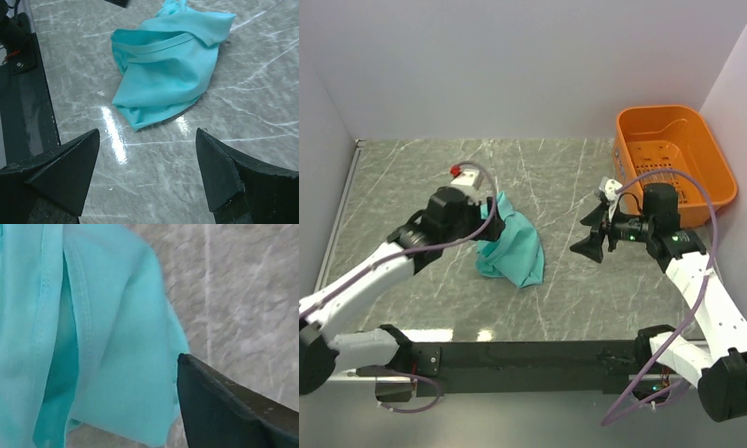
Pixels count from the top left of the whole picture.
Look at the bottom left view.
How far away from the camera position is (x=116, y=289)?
25.1cm

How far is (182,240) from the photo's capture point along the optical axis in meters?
0.377

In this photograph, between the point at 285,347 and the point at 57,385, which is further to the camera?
the point at 285,347

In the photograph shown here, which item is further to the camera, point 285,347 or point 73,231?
point 285,347

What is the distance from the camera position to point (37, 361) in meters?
0.211

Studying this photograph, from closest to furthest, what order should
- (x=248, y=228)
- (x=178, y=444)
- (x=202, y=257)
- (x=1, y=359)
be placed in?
1. (x=1, y=359)
2. (x=178, y=444)
3. (x=202, y=257)
4. (x=248, y=228)

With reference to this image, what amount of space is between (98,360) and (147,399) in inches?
2.67

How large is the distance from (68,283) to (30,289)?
2.9cm

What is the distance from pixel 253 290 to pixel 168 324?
12.6 cm

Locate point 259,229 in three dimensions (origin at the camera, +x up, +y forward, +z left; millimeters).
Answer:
(121, 421, -122)

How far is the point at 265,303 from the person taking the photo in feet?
1.372

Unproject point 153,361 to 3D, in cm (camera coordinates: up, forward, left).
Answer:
(-2.1, 30.2, -0.3)

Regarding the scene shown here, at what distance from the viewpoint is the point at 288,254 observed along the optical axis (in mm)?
437

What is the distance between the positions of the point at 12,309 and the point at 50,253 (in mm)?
43

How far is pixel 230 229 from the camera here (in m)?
0.404

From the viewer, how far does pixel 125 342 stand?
0.956 feet

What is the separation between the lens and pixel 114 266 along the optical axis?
0.831ft

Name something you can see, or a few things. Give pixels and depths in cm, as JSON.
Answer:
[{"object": "t-shirt", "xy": [34, 279], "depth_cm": 21.5}, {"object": "table", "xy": [265, 279], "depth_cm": 42.0}]
